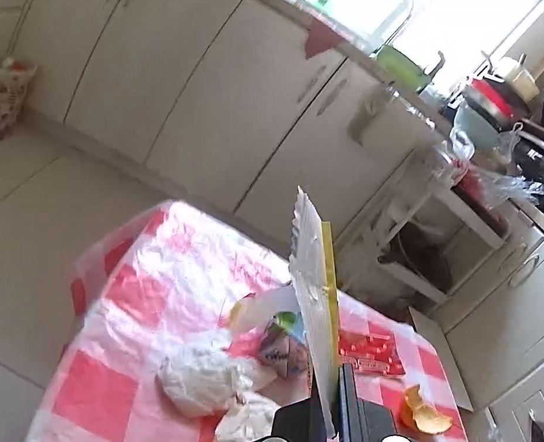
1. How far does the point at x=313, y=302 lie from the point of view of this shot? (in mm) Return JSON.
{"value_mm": 103}
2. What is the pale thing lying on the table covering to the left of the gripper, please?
Crumpled white plastic or paper
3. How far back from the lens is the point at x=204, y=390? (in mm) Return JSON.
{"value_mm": 249}
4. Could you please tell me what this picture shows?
It shows a tilted view of a kitchen, with a gripper at the bottom edge in front of a table that has a red and white covering and several small items on it.
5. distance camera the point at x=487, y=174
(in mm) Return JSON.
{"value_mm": 985}
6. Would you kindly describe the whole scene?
The view is tilted and shows a kitchen with pale cupboards under a counter, and cookware piled up towards the upper right. In front is a surface with a red and white covering, holding crumpled white material, a red packet and a curved orange-yellow piece. Dark gripper fingers reach in from the bottom edge, near a thin upright white and yellow item.
